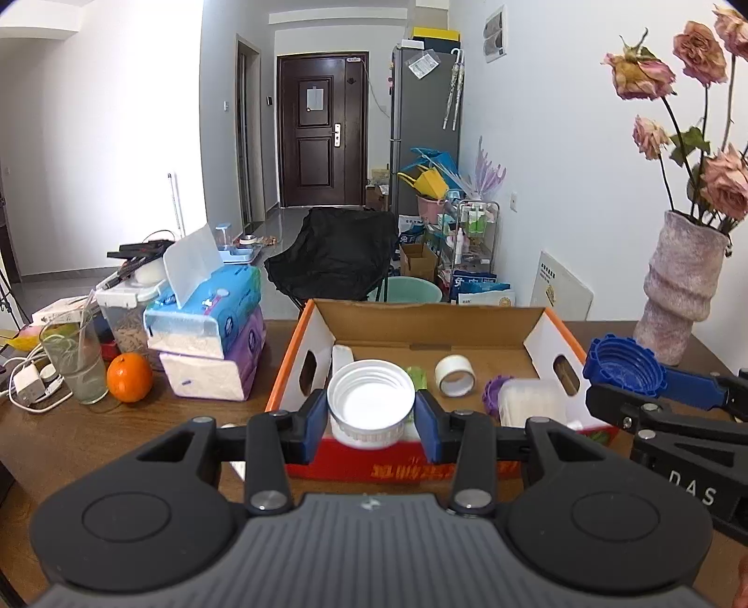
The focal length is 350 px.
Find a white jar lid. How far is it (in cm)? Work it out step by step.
Location: (370, 402)
Opposite edges: (371, 359), (371, 449)
Apparent size = 449 - 359 = 90 px
Real size ~ 4.1 cm
Depth = focal length * real size / apparent size = 350 * 4.1 / 90 = 15.9 cm
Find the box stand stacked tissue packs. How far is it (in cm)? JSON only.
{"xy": [211, 342], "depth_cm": 33.9}
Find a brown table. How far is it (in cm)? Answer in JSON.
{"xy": [117, 445], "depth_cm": 30.2}
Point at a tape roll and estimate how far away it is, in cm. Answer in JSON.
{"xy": [455, 374], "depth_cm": 40.1}
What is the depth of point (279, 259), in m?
1.53
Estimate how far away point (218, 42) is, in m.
2.04
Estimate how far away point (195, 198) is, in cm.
234.9
